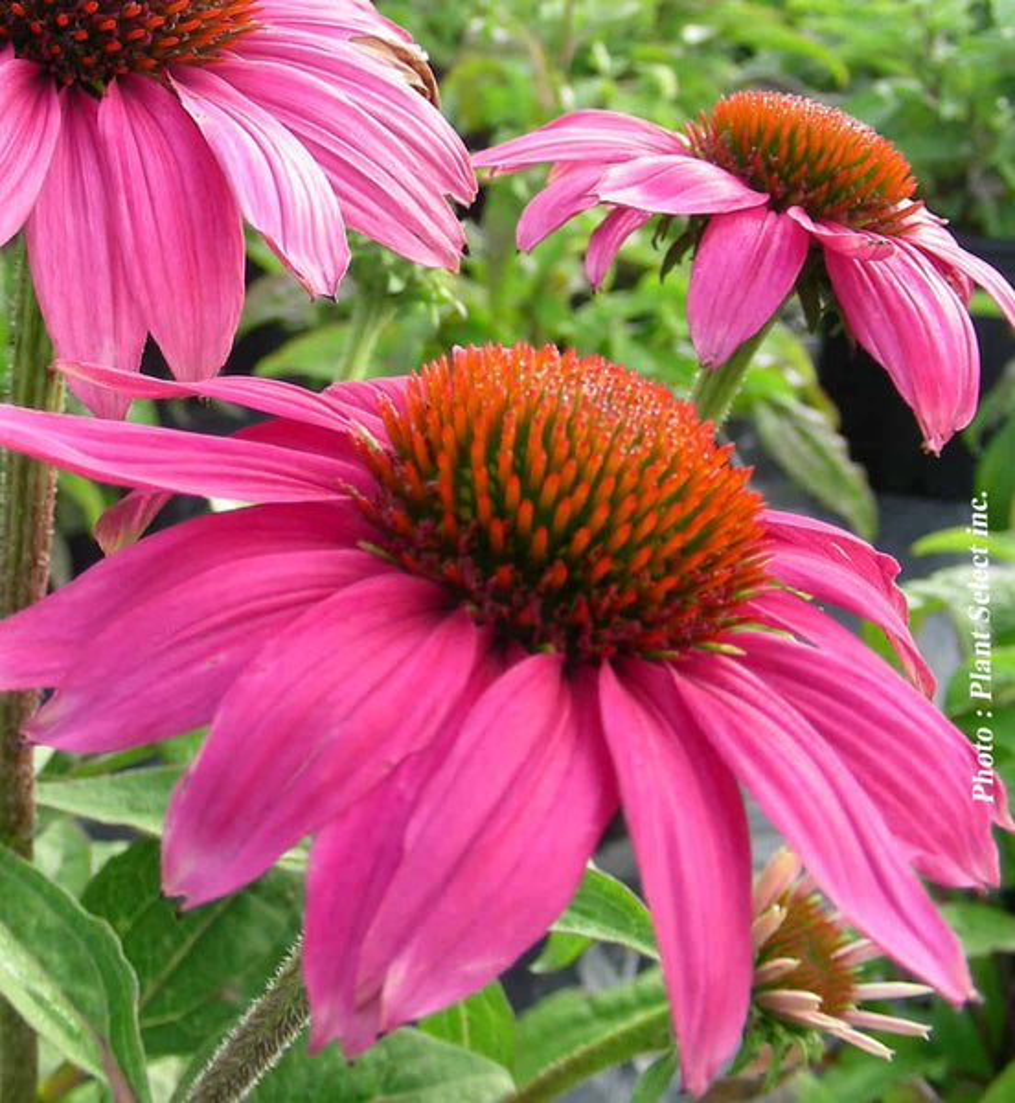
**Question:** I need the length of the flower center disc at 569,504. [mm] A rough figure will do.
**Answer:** About 39 mm.

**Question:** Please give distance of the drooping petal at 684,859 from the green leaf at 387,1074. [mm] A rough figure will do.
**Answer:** About 95 mm.

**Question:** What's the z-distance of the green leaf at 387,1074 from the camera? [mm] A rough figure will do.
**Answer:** About 252 mm.

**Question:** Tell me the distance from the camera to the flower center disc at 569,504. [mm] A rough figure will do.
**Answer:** About 195 mm.

